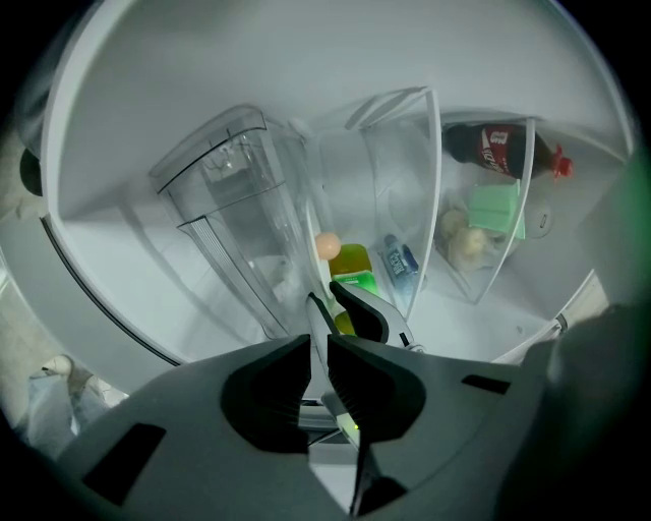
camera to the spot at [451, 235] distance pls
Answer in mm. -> Somewhere near 375 millimetres.
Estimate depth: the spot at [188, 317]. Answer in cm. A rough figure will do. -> The camera is 15 centimetres from the spot at [188, 317].
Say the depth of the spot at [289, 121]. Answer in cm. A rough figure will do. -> Depth: 16 centimetres.
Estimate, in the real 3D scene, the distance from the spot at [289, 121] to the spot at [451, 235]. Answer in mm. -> 487 millimetres or so.
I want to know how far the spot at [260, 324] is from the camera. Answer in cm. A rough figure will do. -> I'd estimate 27 centimetres.
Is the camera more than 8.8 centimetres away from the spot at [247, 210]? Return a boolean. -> True
